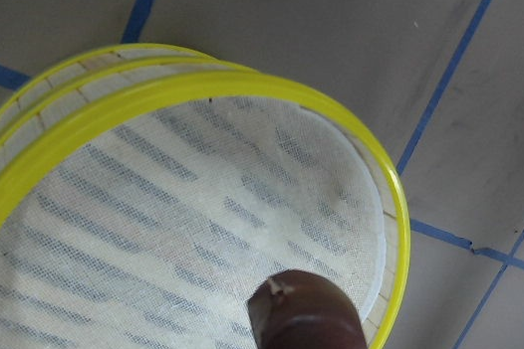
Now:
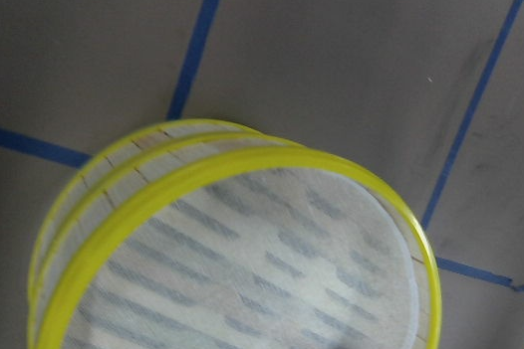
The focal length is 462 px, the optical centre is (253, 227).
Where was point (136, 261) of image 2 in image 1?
[73, 199]
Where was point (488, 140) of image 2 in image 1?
[467, 96]
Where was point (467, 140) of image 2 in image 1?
[447, 94]
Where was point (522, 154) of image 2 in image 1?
[498, 115]
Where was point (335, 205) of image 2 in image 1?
[306, 150]
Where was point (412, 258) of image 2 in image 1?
[384, 212]
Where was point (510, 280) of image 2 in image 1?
[470, 243]
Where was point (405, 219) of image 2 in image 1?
[383, 169]
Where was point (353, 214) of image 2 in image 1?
[325, 162]
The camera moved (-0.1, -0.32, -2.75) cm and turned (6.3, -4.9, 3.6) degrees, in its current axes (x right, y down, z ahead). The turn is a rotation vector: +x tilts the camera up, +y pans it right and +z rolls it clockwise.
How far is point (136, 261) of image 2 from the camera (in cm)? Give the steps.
In image 1: (73, 199)
Lens distortion: small
Without the rotation = (73, 199) rotated by (-6.3, 4.9, -3.6) degrees = (117, 260)
Disparity in x = 117 - 136 = -19 px
Pixels from centre = 117 - 253 = -136 px
Depth = (focal length * move right - pixels from centre * move ahead) / disparity = (462 * (-0.1) - (-136) * (-2.75)) / (-19) = (-46.2 - 374) / (-19) = -420.2 / (-19) = 22.1 cm
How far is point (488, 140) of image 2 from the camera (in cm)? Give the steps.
In image 1: (467, 96)
Lens distortion: small
Without the rotation = (467, 96) rotated by (-6.3, 4.9, -3.6) degrees = (503, 130)
Disparity in x = 503 - 488 = 15 px
Pixels from centre = 503 - 253 = 250 px
Depth = (focal length * move right - pixels from centre * move ahead) / disparity = (462 * (-0.1) - 250 * (-2.75)) / 15 = (-46.2 - (-687.5)) / 15 = 641.3 / 15 = 42.8 cm
